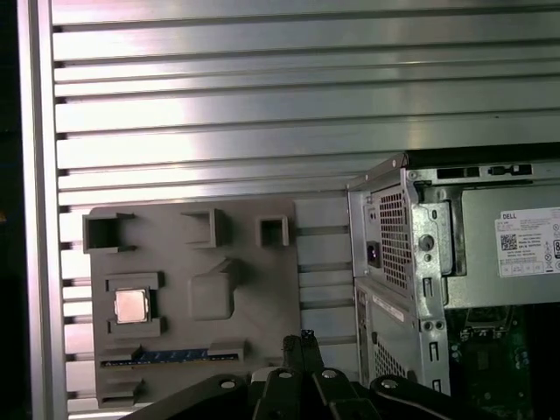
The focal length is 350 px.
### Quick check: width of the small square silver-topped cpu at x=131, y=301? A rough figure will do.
The true width of the small square silver-topped cpu at x=131, y=301 is 0.03 m.

